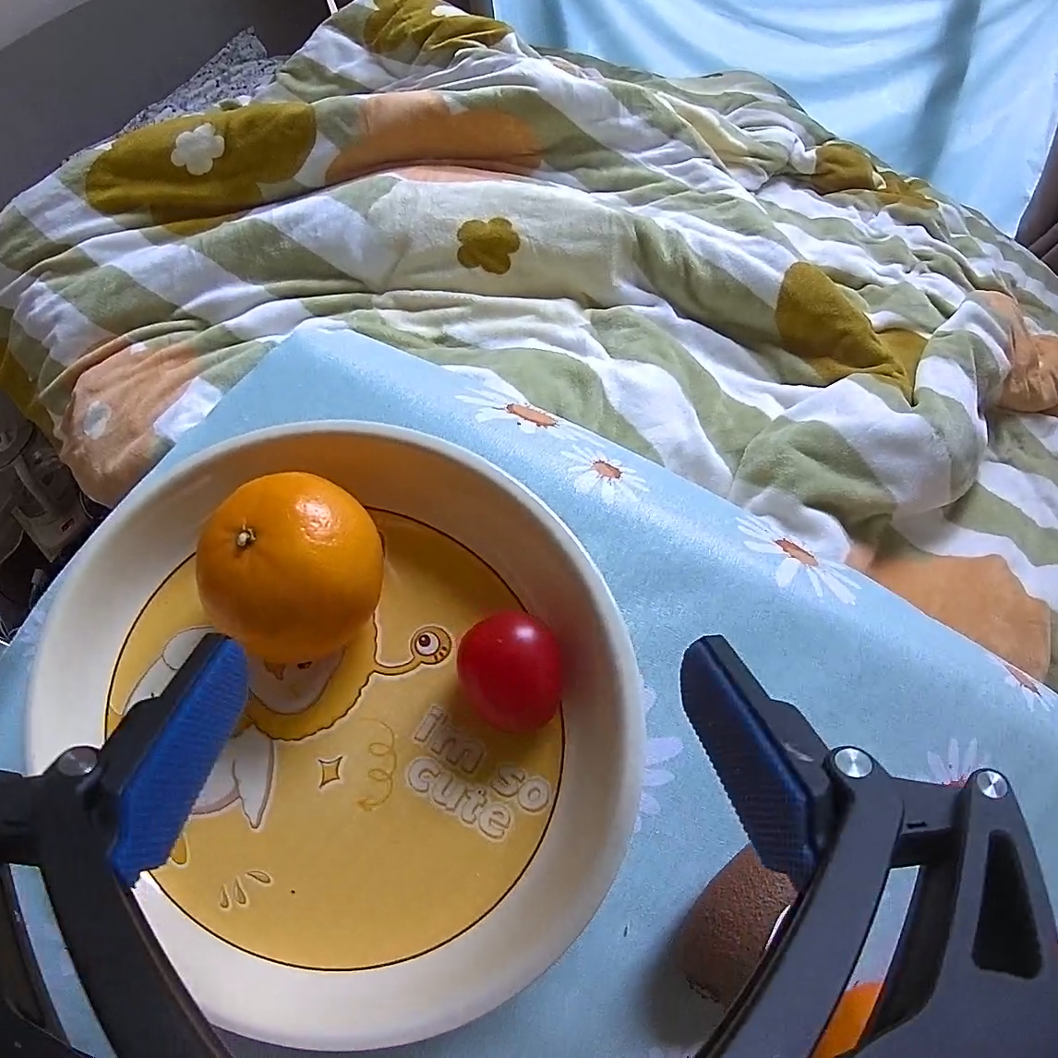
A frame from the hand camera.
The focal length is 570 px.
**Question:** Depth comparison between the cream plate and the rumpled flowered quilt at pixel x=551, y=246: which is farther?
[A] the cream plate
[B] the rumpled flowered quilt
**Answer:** B

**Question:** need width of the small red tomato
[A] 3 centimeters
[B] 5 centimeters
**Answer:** A

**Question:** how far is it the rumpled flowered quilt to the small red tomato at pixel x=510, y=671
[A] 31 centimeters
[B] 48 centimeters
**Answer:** B

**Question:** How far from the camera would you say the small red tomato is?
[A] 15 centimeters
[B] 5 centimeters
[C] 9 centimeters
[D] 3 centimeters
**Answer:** A

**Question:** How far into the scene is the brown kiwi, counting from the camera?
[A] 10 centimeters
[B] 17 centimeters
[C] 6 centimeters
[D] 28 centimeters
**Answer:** A

